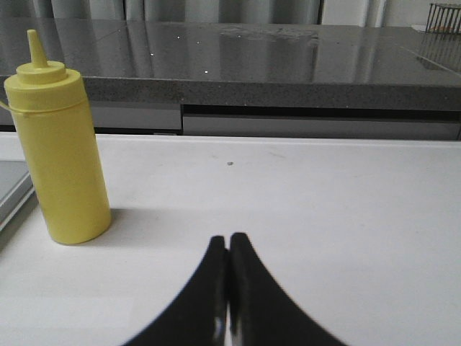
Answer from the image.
Q: The gripper tips — how far from the seasoning at (57, 144)?
Options: 42.9 cm | 132.6 cm | 24.4 cm | 75.4 cm
A: 24.4 cm
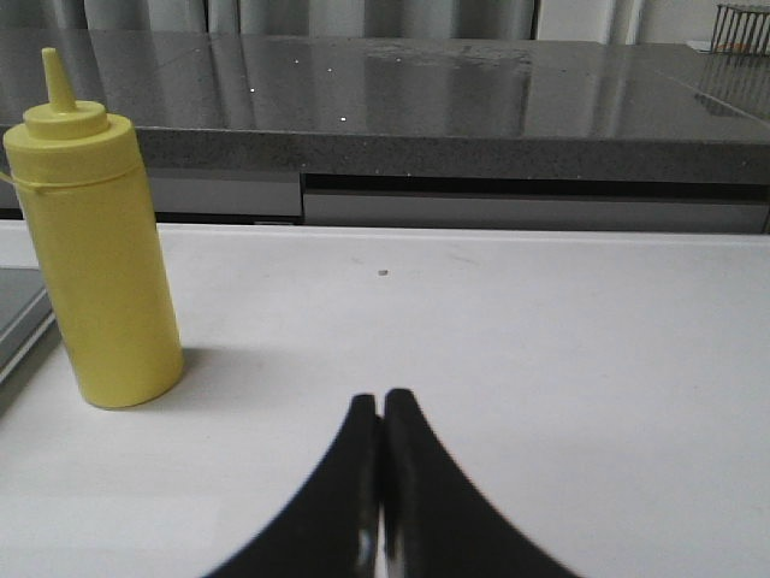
Q: The gripper tips — how far from the seasoning bottle at (98, 241)?
Options: 24.3 cm | 16.4 cm
A: 24.3 cm
